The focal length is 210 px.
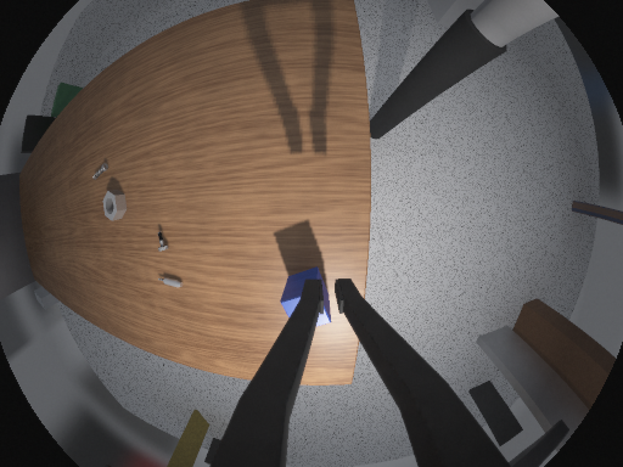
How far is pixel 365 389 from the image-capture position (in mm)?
1225

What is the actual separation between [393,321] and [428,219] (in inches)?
24.30

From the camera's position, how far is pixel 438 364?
116.5cm

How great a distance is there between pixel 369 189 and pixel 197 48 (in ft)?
0.94

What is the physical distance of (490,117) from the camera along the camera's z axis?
2.505ft

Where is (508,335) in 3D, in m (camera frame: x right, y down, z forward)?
(1.628, 0.842, 0.983)

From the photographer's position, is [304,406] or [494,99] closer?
[494,99]

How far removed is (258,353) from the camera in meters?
0.25

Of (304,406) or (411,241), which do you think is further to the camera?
(304,406)

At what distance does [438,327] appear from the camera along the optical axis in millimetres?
1077

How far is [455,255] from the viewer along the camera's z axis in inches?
37.98

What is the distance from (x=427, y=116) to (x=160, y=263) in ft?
3.85

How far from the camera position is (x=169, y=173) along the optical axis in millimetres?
197

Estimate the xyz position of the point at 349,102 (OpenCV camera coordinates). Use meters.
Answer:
(0.039, -0.133, 0.177)

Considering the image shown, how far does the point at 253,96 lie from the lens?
0.18 metres

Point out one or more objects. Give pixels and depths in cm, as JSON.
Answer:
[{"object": "block", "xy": [295, 293], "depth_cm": 17.2}, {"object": "nut", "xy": [118, 204], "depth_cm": 19.2}, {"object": "plug", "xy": [172, 282], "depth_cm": 21.9}]

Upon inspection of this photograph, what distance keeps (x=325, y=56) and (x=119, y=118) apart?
308mm

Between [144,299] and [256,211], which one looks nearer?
[256,211]
